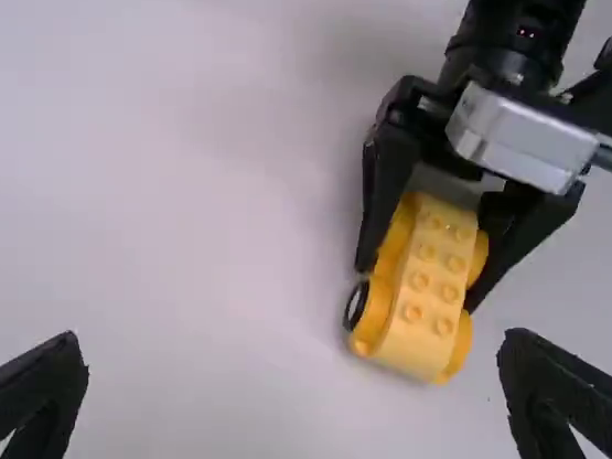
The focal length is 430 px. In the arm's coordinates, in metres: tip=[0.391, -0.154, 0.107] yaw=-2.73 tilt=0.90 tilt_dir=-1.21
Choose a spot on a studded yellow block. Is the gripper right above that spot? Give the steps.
Studded yellow block: at (410, 327)
Going straight down, the gripper lands at: (276, 381)
Offset right in the picture ≈ 0.062 m
Offset up in the picture ≈ 0.022 m
Picture right, in the arm's axes = (cos(yaw), sin(yaw)) = (cos(-2.73), sin(-2.73)) = (-0.916, -0.400)
Picture up, in the arm's axes = (-sin(yaw), cos(yaw)) = (0.400, -0.916)
Move = offset right × picture right + offset up × picture up = 0.062 × (-0.916, -0.400) + 0.022 × (0.400, -0.916) = (-0.048, -0.045) m
Goal = tip + move = (0.391, -0.154) + (-0.048, -0.045) = (0.343, -0.199) m
Length of the move = √((-0.048)² + (-0.045)²) = 0.066 m
Lined up (within 0.02 m)? 0.066 ≥ 0.02, so no
